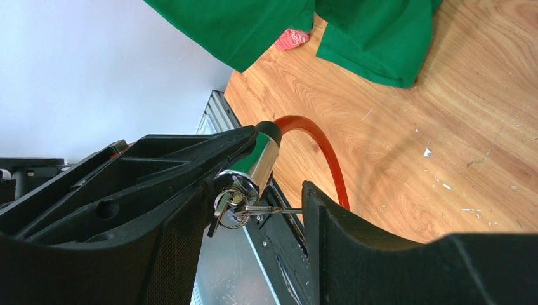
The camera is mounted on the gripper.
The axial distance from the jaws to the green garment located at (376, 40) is 0.21 meters.
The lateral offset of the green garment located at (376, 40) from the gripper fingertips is 0.13 meters to the right.
